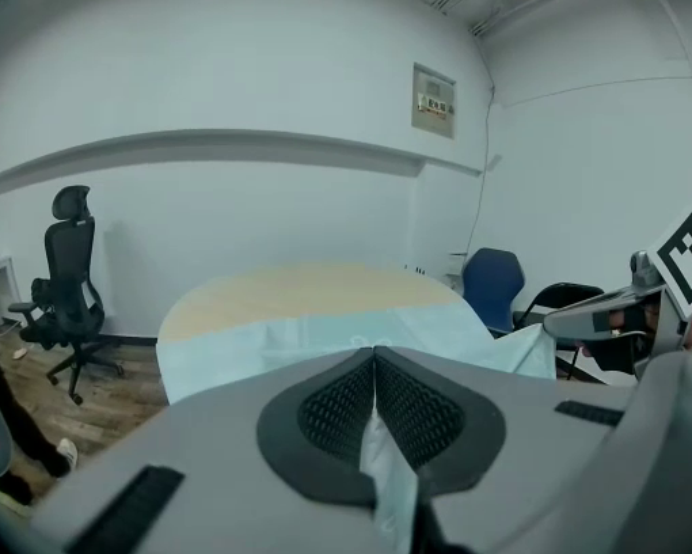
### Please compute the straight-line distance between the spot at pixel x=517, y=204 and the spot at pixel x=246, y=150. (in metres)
2.049 metres

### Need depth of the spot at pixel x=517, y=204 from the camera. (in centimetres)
125.6 centimetres

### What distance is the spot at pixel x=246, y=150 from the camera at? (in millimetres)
1072 millimetres

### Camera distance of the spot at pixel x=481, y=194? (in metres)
1.554 metres

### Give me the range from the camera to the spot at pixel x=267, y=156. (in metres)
1.124 metres

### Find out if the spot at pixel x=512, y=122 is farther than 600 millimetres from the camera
Yes

